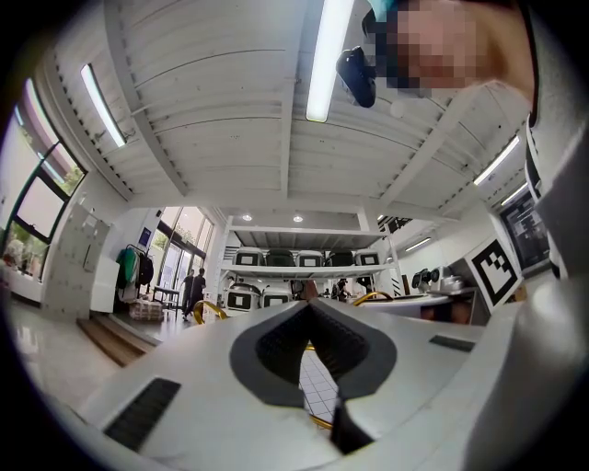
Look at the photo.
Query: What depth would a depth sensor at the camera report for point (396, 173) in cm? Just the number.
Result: 191
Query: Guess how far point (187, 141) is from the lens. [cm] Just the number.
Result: 128
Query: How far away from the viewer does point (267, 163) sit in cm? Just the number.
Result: 178
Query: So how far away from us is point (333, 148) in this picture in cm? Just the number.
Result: 160
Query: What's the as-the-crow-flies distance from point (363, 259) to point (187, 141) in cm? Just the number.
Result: 266
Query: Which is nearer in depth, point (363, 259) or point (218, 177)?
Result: point (363, 259)
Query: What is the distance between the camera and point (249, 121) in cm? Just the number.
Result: 123
